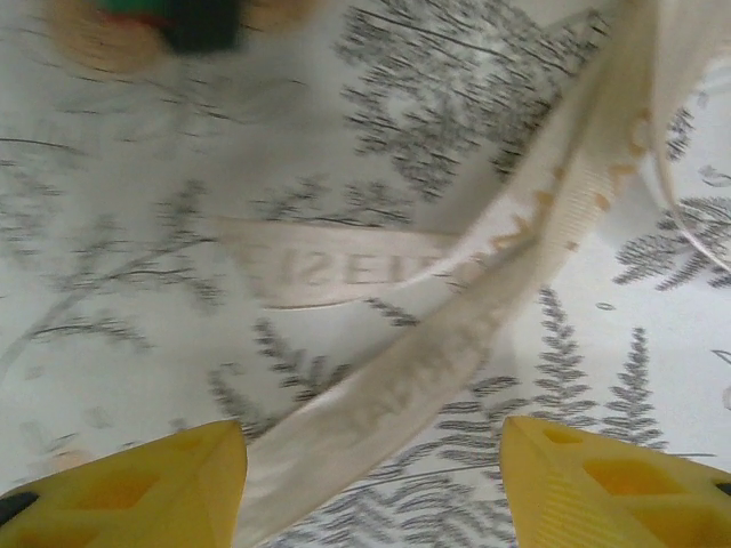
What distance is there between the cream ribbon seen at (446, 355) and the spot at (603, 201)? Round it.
~5 centimetres
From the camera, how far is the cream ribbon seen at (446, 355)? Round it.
~11 centimetres
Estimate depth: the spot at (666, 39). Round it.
~10 centimetres
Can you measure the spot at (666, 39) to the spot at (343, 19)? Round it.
~8 centimetres
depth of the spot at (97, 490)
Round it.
~7 centimetres
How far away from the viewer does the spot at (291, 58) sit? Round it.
~11 centimetres
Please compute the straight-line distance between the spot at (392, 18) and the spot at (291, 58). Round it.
~3 centimetres
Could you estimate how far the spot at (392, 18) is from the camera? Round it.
~11 centimetres
